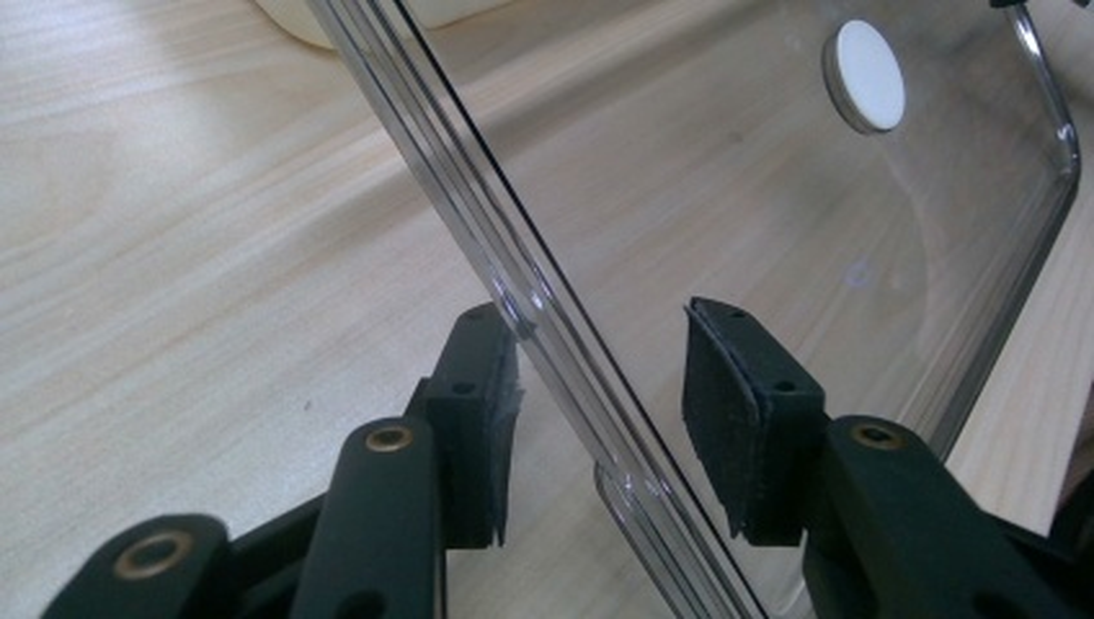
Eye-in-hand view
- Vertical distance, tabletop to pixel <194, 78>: 0.0 cm.
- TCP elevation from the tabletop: 3.6 cm.
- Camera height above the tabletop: 13.4 cm.
